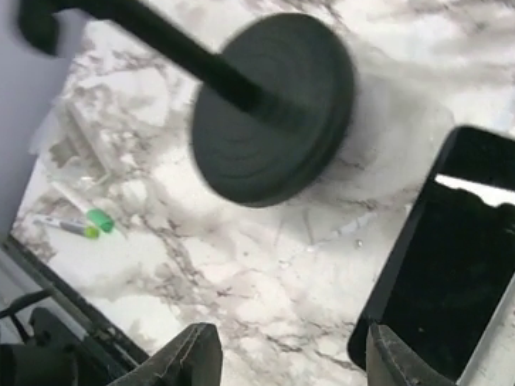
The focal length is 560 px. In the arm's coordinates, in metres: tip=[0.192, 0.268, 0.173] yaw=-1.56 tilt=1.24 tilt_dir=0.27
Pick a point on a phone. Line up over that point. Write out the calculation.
Phone: at (493, 185)
Spot straight below the gripper: (501, 377)
Error right in the picture ≈ 0.010 m
Error up in the picture ≈ 0.094 m
Picture right, in the arm's axes = (cos(yaw), sin(yaw)) = (cos(-1.56), sin(-1.56)) = (0.011, -1.000)
Picture up, in the arm's axes = (-sin(yaw), cos(yaw)) = (1.000, 0.011)
Move = error right × picture right + error up × picture up = 0.010 × (0.011, -1.000) + 0.094 × (1.000, 0.011) = (0.094, -0.009) m
Target = tip + move = (0.192, 0.268) + (0.094, -0.009) = (0.286, 0.259) m
Length of the move = √(0.094² + (-0.009)²) = 0.094 m
Lined up before the move (within 0.02 m)? 0.094 ≥ 0.02, so no
